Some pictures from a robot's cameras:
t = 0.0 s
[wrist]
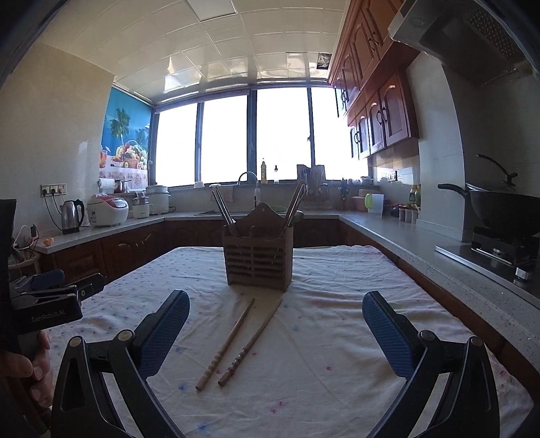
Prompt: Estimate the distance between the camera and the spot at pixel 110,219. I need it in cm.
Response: 109.3 cm.

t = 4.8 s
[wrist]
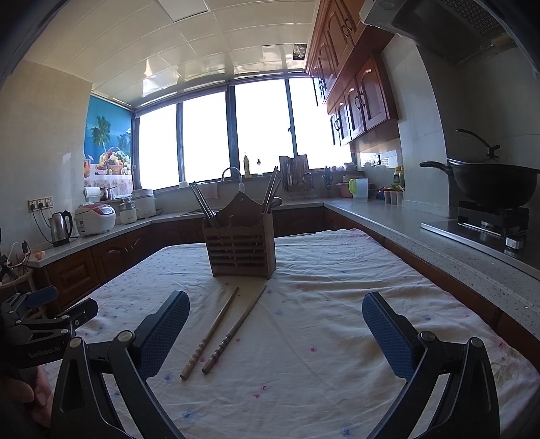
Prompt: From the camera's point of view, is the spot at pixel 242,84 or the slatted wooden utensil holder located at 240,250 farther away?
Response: The spot at pixel 242,84.

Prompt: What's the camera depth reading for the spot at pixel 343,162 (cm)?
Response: 207.2 cm.

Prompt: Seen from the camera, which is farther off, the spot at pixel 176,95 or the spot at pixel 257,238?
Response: The spot at pixel 176,95.

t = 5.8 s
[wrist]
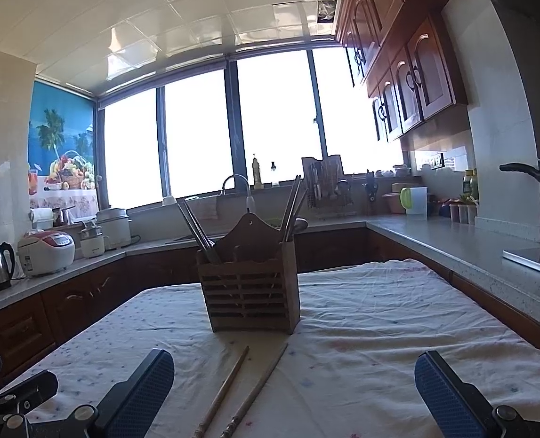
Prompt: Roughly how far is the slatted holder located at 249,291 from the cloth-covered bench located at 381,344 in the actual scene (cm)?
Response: 20.8 cm.

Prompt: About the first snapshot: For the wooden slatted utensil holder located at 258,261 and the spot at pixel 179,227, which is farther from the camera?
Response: The spot at pixel 179,227.

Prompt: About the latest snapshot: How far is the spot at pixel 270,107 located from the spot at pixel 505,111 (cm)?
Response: 184.9 cm.

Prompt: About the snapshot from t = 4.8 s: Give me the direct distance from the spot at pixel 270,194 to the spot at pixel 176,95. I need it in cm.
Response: 251.3 cm.

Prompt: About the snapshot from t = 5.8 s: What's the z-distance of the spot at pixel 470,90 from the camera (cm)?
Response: 77.4 cm.

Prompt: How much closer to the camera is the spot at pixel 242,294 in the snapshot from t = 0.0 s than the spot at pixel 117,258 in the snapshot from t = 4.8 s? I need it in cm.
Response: 69.4 cm.

